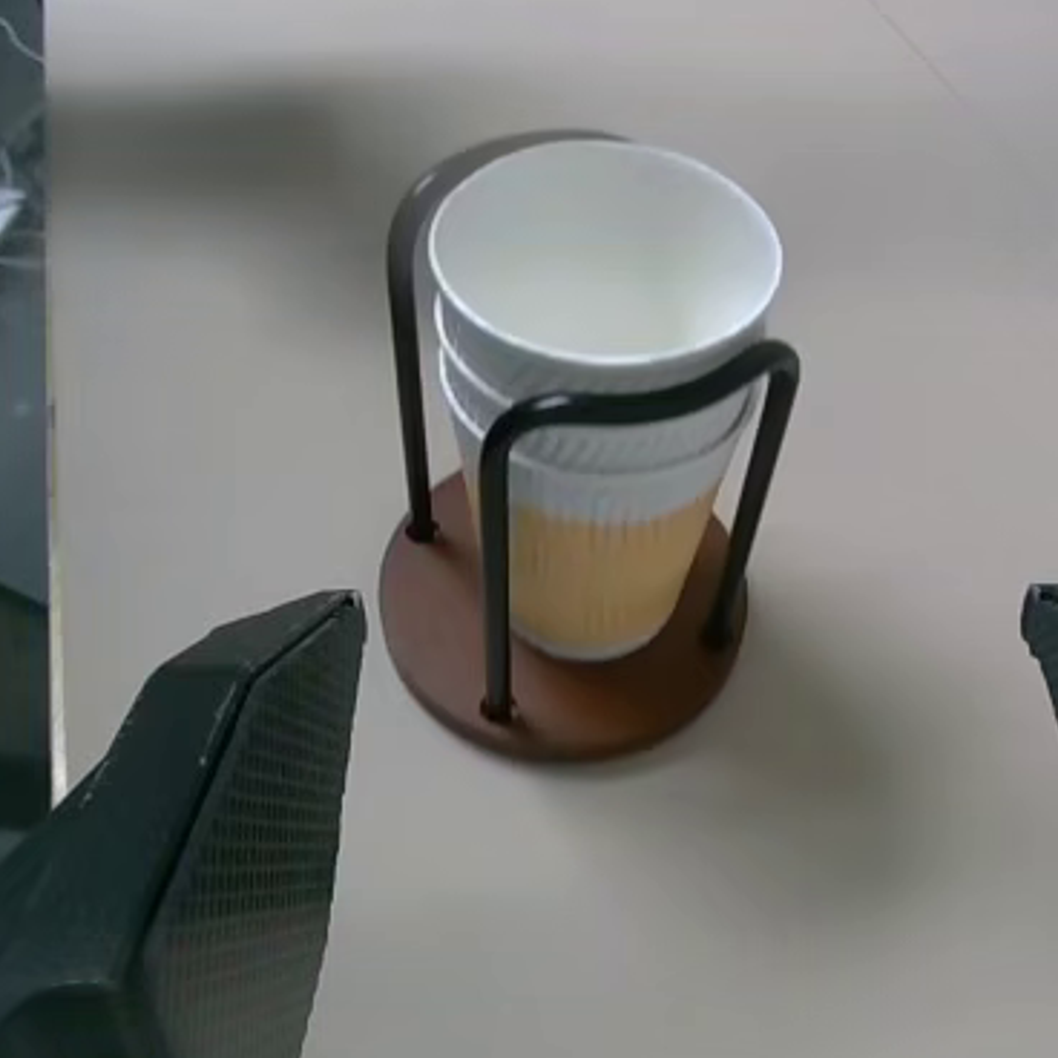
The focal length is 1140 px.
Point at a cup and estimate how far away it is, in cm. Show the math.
Location: (593, 263)
Opposite edges: (434, 279), (781, 250)
Size in the image = √((781 - 434)² + (279 - 250)²) = 348 px
Actual size ≈ 6.8 cm
Distance from the camera = focal length · actual size / size in the image = 1140 · 6.8 / 348 = 22.3 cm
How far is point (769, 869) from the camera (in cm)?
27.7
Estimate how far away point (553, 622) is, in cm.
27.9
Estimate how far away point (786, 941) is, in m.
0.266
